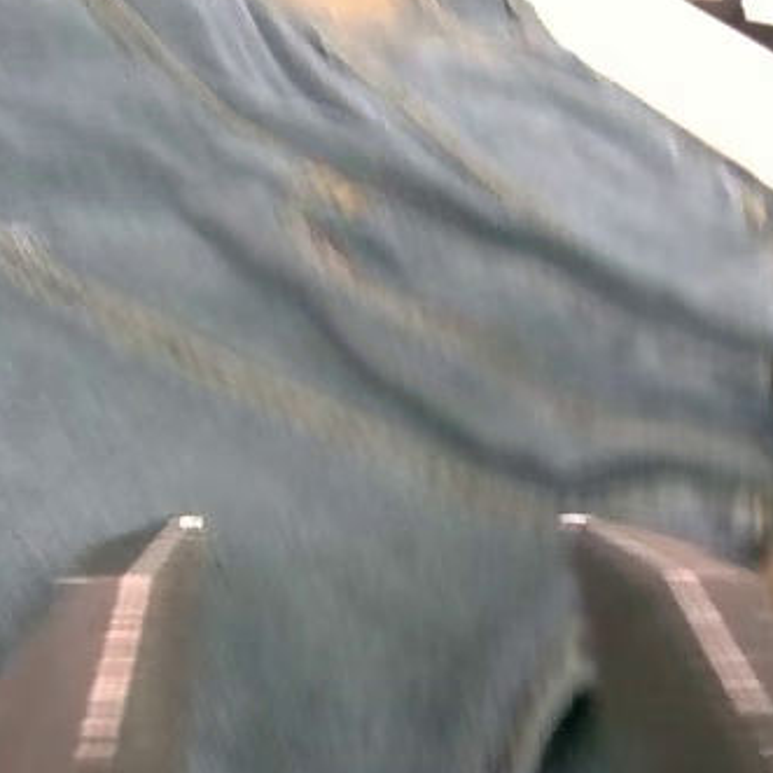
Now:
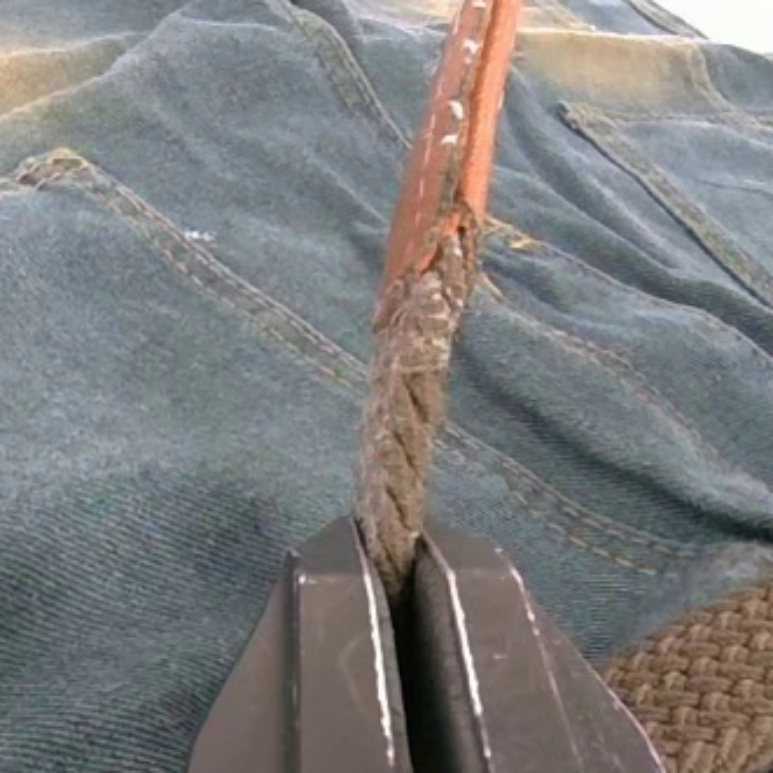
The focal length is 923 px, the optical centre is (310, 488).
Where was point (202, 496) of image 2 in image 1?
hidden
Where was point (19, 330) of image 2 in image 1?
out of view
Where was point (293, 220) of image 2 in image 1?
[117, 203]
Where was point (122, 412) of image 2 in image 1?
[28, 462]
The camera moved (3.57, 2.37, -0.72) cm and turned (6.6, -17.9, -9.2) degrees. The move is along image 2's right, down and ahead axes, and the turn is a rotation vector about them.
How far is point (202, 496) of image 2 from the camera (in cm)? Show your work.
Same point in image 1: hidden, so can't triangulate
Depth ≈ 15.4 cm
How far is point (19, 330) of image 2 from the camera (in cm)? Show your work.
Same point in image 1: out of view, so can't triangulate
Depth ≈ 17.3 cm
